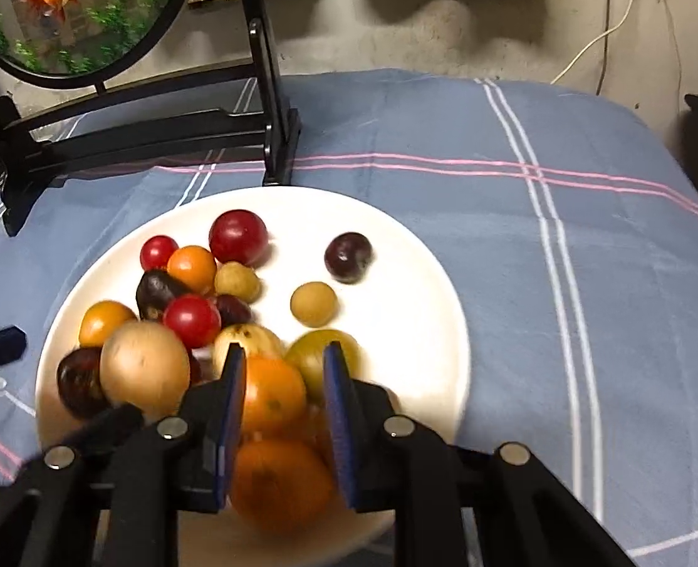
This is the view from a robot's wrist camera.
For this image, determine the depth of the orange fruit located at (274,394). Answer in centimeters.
About 14.8 centimeters.
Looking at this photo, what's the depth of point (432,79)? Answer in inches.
About 16.3 inches from the camera.
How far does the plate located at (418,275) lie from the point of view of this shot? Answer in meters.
Close to 0.223 meters.
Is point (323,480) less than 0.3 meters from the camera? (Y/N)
Y
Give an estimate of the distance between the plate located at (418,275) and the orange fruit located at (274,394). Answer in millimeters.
Roughly 114 millimeters in a straight line.
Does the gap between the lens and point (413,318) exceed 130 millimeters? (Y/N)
Y
